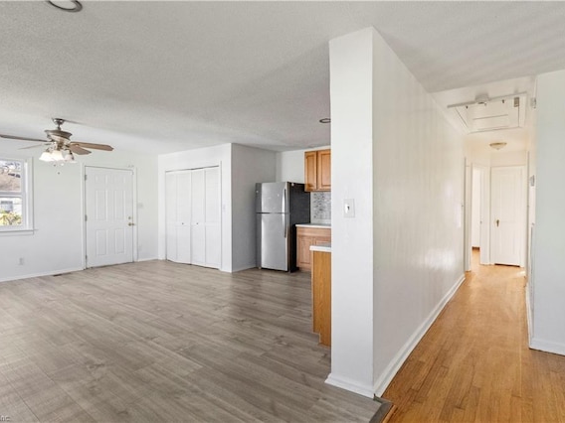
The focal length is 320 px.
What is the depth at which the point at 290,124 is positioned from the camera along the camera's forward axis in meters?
4.41

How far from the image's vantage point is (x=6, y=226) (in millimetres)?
5311

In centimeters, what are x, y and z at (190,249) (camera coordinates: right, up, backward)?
(-190, -79, -669)

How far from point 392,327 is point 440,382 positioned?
1.54 feet

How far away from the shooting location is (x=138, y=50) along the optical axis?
2321mm

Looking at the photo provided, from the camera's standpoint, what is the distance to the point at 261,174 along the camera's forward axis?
257 inches

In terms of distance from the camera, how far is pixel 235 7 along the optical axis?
177 centimetres

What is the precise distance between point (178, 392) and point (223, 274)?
3576mm

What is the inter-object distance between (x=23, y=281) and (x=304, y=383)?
532 cm

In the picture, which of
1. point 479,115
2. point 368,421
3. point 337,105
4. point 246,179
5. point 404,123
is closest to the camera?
point 368,421

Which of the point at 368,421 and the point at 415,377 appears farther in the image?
the point at 415,377

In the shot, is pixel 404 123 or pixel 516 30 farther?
pixel 404 123

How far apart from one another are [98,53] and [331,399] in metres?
2.89

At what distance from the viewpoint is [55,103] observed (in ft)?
11.6

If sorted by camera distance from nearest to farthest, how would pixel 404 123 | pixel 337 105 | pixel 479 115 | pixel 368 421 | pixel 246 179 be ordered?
pixel 368 421 → pixel 337 105 → pixel 404 123 → pixel 479 115 → pixel 246 179

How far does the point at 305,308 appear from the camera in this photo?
377cm

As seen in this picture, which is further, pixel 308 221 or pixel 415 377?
pixel 308 221

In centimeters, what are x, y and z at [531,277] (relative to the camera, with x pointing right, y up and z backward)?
(258, -68, -322)

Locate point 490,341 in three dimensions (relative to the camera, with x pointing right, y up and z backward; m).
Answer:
(1.91, -1.19, -2.86)

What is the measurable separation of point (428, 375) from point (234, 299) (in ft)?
8.32

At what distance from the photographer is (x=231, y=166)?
588 cm

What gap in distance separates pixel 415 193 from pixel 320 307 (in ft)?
4.31

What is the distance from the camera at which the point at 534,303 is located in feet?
8.90
